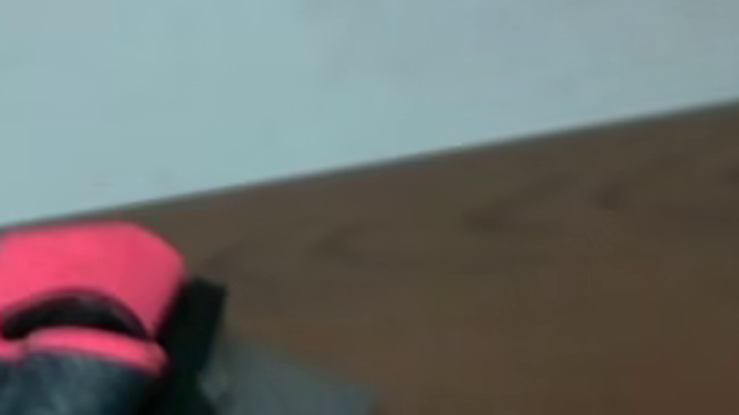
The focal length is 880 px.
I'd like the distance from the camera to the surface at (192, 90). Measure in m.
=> 0.652m
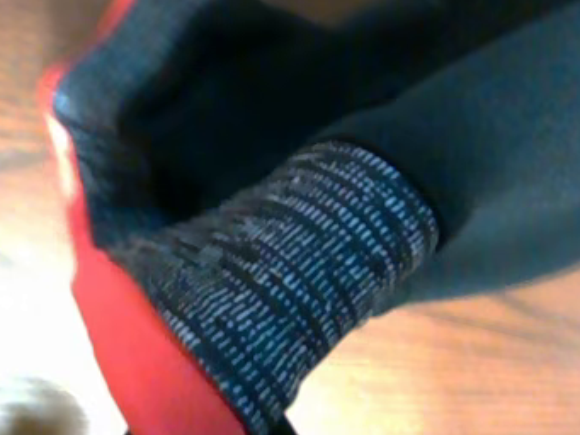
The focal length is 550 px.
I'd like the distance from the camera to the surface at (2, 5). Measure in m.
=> 0.246m
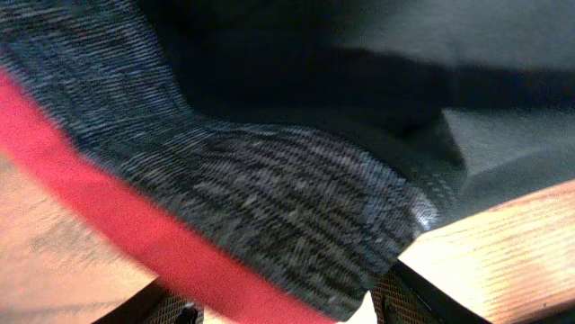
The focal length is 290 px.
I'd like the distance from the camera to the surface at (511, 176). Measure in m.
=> 0.142m
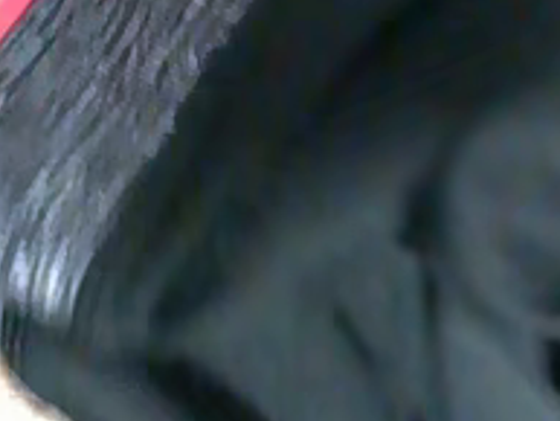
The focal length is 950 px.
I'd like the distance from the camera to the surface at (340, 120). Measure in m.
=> 0.188m
